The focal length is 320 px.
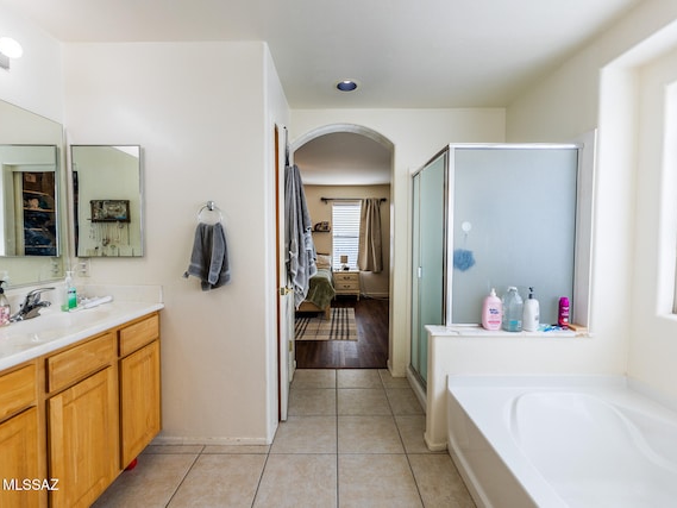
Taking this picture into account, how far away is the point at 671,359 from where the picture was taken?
166 centimetres

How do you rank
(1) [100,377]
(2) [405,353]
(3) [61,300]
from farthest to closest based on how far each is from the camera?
(2) [405,353] → (3) [61,300] → (1) [100,377]

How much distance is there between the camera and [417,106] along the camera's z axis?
2854mm

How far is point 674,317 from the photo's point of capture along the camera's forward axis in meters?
1.68

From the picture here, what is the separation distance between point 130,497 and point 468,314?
2.07m

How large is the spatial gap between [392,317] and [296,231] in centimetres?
132

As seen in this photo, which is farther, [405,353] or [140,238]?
[405,353]

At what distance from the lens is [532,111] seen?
98.5 inches

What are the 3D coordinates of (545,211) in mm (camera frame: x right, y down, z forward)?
(1291, -267, 2040)

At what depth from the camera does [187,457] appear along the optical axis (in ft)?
6.23

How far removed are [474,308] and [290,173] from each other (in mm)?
1588

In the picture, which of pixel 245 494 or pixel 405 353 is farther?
pixel 405 353

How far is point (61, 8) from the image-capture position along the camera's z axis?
161cm

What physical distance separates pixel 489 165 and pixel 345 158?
316 cm

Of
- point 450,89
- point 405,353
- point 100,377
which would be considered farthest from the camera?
point 405,353

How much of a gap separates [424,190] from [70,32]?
2448 mm

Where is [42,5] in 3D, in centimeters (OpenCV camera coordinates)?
(-146, -122, 158)

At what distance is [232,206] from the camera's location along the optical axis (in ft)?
6.40

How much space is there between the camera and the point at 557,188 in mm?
2025

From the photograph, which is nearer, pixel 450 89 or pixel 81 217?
pixel 81 217

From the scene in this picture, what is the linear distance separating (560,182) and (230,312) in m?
2.19

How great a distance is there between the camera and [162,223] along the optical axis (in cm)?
196

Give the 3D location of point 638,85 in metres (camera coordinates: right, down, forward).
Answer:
(1.67, -0.94, 1.83)
